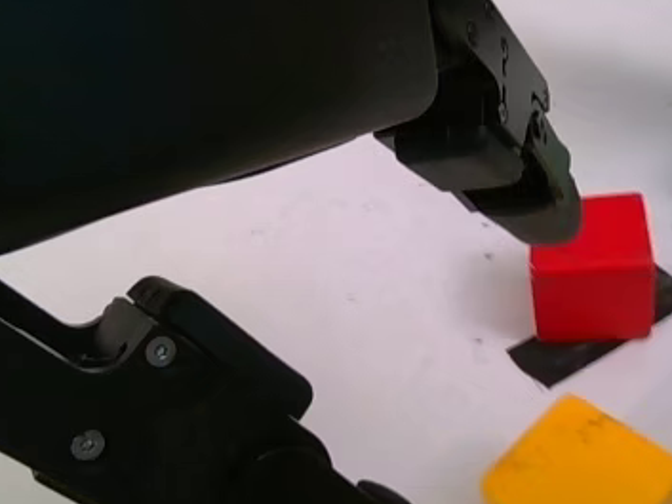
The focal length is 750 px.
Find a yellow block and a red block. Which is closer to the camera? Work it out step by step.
Yellow block: at (587, 497), depth: about 22.0 cm
Red block: at (594, 282), depth: about 29.6 cm
Comparison: 22.0 < 29.6
Closer to the camera: yellow block
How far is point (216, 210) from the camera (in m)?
0.441
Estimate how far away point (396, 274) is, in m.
0.377
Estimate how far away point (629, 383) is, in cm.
30.6
